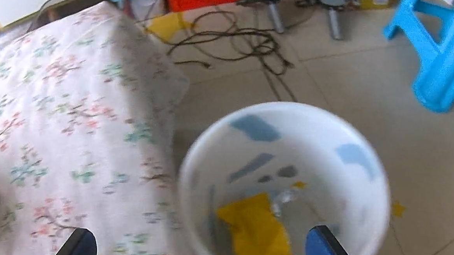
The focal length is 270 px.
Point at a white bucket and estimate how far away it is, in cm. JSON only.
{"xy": [284, 111], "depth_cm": 29.3}
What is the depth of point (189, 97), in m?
0.711
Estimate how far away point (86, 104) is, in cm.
29.7
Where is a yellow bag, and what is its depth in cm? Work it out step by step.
Location: (255, 232)
Edge pixels: (231, 247), (282, 225)
Size in the image = √((282 - 231)² + (247 - 225)²) = 56 px
Real size ≈ 7.1 cm
Distance = focal length × real size / size in the image = 270 × 7.1 / 56 = 34.2 cm
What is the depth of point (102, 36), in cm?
35.9
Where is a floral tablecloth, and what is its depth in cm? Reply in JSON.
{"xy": [54, 103], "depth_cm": 30.4}
